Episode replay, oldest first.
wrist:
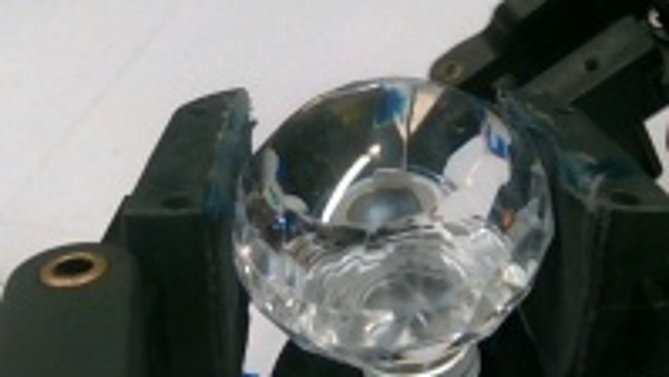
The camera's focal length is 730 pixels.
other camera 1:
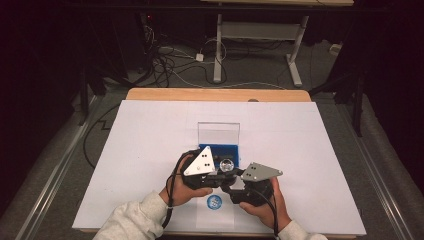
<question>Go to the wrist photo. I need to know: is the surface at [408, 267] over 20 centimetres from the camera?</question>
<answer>no</answer>
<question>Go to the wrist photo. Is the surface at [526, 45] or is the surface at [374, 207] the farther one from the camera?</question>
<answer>the surface at [526, 45]</answer>
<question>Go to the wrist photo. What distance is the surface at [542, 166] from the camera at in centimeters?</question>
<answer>about 9.2 centimetres</answer>
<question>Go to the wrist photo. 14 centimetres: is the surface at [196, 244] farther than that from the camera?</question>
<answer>no</answer>
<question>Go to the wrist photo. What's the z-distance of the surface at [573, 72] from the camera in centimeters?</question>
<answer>about 13.9 centimetres</answer>
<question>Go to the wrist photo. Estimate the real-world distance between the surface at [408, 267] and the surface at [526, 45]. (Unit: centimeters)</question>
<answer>about 8.2 centimetres</answer>
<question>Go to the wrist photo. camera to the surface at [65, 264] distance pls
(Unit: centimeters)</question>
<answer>about 8.1 centimetres</answer>
